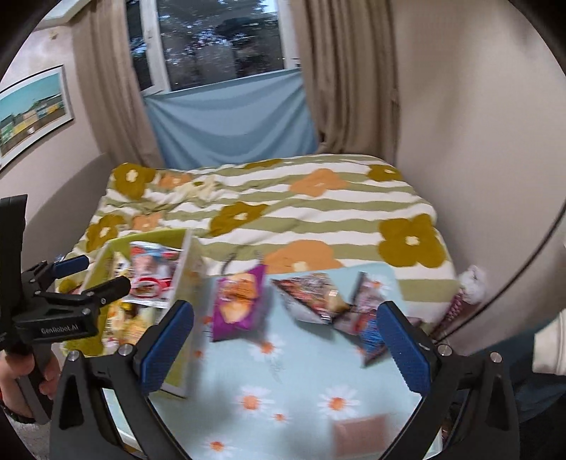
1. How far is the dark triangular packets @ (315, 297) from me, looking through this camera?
31.3 centimeters
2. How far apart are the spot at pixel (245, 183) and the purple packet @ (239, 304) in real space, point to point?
88.8 centimeters
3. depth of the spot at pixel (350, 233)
77.3 centimeters
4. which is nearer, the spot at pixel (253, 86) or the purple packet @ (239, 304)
the purple packet @ (239, 304)
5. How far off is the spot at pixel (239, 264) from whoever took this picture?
74.0 centimeters
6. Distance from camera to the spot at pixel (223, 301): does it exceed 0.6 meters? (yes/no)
no
